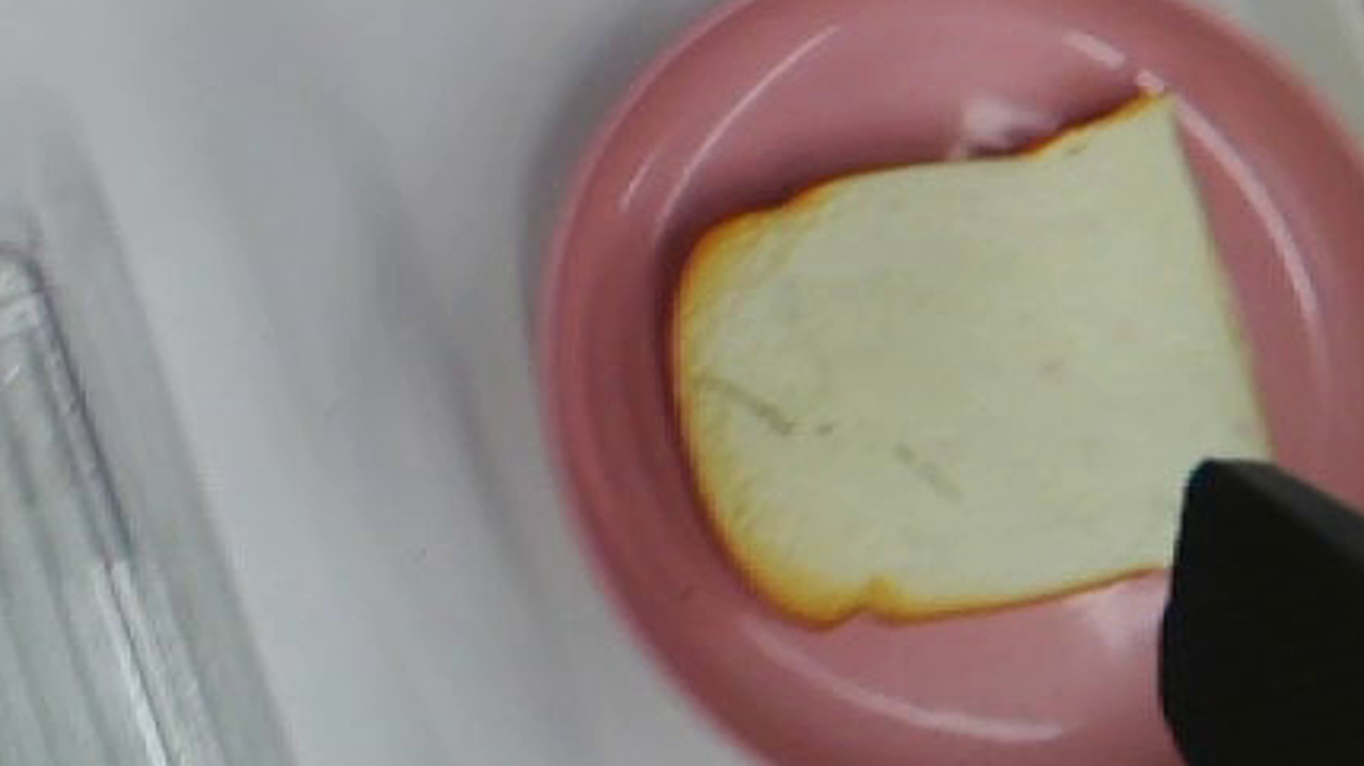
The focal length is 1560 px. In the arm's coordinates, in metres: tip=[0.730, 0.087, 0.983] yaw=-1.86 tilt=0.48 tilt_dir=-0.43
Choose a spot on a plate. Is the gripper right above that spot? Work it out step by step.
Plate: at (1003, 729)
Going straight down, the gripper lands at: (439, 423)
Error right in the image ≈ 0.129 m
Error up in the image ≈ -0.066 m
Image right, in the arm's axes = (cos(yaw), sin(yaw)) = (cos(-1.86), sin(-1.86)) = (-0.285, -0.958)
Image up, in the arm's axes = (-sin(yaw), cos(yaw)) = (0.958, -0.285)
Move = error right × image right + error up × image up = 0.129 × (-0.285, -0.958) + (-0.066) × (0.958, -0.285) = (-0.100, -0.105) m
New position = tip + move = (0.730, 0.087) + (-0.100, -0.105) = (0.630, -0.018) m
Distance to move = √((-0.100)² + (-0.105)²) = 0.145 m
Lined up (within 0.02 m)? 0.145 ≥ 0.02, so no
